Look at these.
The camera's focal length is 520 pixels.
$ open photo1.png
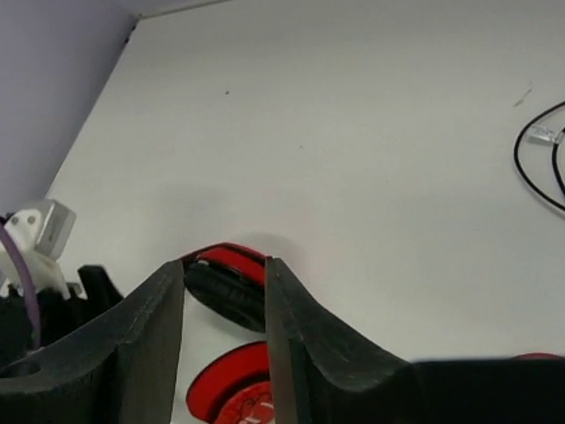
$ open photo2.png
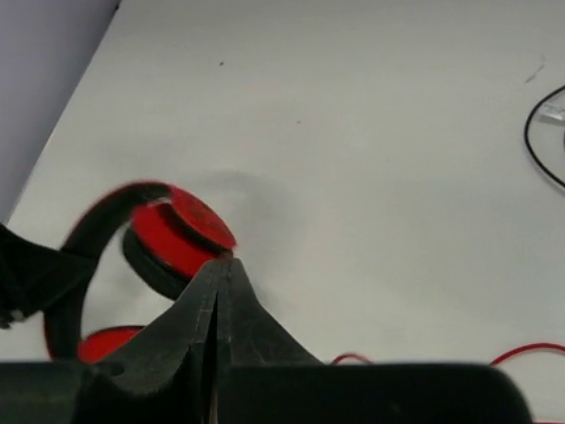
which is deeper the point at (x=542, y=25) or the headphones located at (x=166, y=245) point at (x=542, y=25)
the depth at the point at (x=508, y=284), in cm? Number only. 35.9
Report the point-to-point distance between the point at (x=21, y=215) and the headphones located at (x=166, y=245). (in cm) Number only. 47.0
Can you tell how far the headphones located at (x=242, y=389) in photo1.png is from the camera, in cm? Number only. 40.7
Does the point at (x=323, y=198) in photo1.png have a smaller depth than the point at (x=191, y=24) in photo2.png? yep
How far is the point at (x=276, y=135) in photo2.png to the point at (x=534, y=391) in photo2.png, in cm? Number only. 31.6
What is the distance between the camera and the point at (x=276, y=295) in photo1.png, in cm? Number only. 11.3
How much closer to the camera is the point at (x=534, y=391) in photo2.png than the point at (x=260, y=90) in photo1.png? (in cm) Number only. 28.9
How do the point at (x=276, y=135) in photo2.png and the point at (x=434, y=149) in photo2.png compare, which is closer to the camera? point at (x=434, y=149) in photo2.png
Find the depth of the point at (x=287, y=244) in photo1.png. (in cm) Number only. 49.5
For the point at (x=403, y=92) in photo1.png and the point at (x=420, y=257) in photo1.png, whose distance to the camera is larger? point at (x=403, y=92) in photo1.png
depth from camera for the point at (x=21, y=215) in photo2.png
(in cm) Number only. 72.2
